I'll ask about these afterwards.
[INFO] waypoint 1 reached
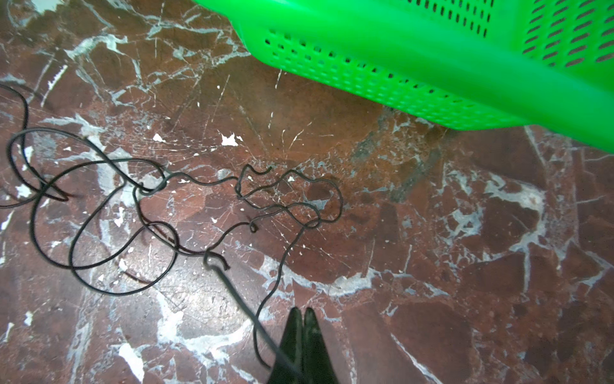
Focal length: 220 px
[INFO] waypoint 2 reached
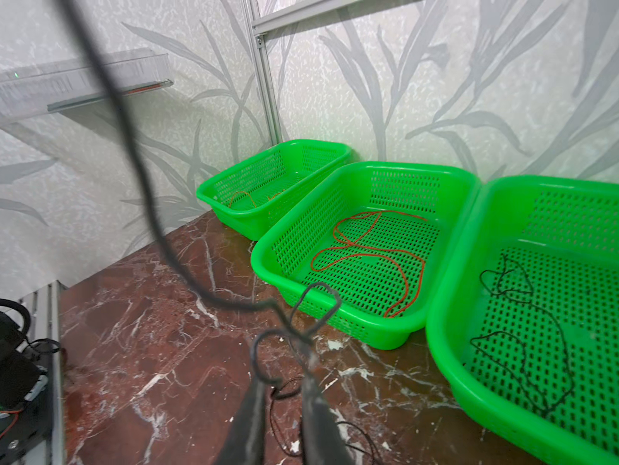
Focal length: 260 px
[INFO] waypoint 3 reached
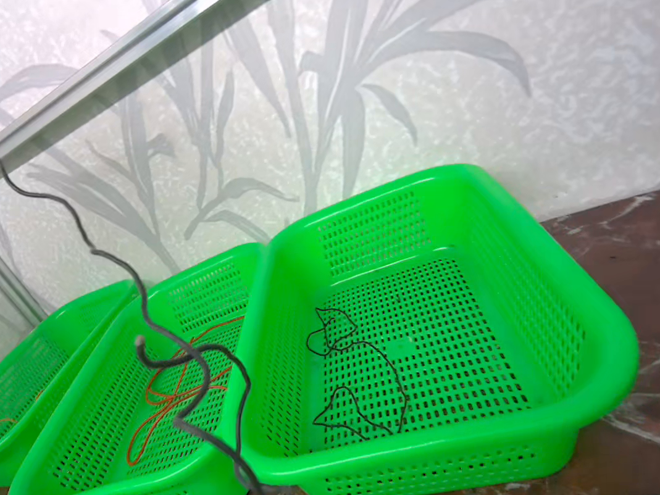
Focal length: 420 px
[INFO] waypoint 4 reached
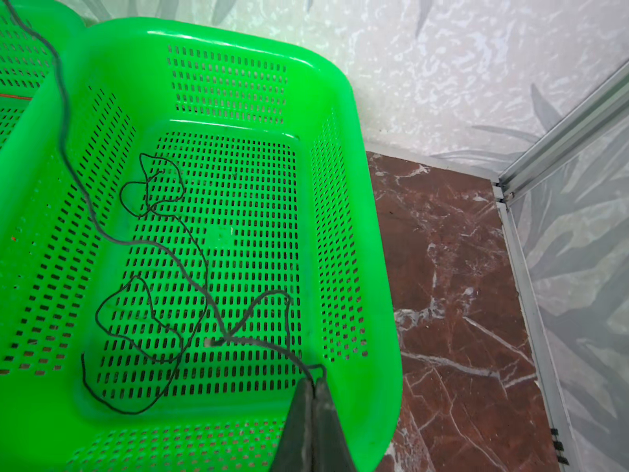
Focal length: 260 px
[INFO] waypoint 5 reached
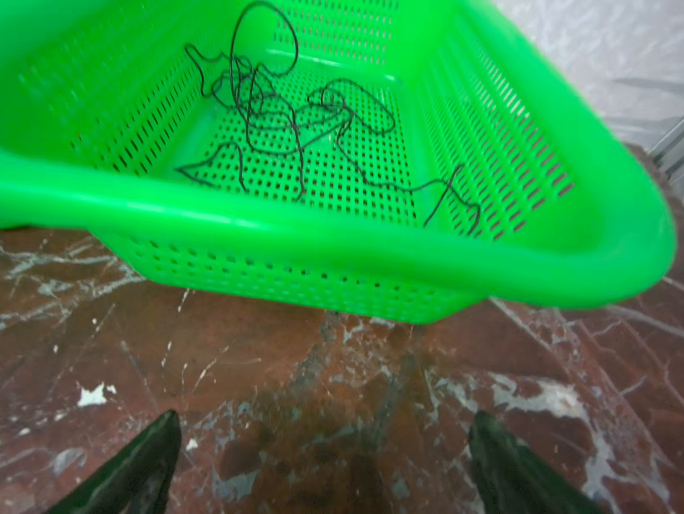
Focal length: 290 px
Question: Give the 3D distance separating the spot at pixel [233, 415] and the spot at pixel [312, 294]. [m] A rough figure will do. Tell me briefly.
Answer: 0.06 m

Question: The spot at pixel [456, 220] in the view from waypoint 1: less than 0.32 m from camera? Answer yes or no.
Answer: Yes.

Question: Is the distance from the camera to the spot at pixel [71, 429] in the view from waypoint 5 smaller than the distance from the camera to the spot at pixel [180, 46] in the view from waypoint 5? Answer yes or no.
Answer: Yes.

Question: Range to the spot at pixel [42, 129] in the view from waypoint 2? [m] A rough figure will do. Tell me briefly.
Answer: Approximately 0.50 m.

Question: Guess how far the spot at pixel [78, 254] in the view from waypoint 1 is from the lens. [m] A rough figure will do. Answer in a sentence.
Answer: I'd say 0.15 m.

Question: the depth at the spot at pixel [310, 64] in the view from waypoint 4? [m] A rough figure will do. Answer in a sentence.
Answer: The camera is 0.30 m from the spot at pixel [310, 64] in the view from waypoint 4.

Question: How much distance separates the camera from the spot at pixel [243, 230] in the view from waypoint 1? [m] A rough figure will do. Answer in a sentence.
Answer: That's 0.16 m.

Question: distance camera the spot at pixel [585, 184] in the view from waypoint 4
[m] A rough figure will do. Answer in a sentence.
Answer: I'd estimate 0.35 m.

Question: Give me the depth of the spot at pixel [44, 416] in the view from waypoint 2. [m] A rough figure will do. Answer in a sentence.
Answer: It's roughly 0.32 m from the lens.

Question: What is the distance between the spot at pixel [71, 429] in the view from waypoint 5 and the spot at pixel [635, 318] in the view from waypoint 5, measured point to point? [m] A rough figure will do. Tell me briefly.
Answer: Close to 0.33 m.

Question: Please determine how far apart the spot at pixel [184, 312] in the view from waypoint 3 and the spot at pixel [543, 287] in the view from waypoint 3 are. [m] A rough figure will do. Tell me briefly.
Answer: About 0.50 m apart.

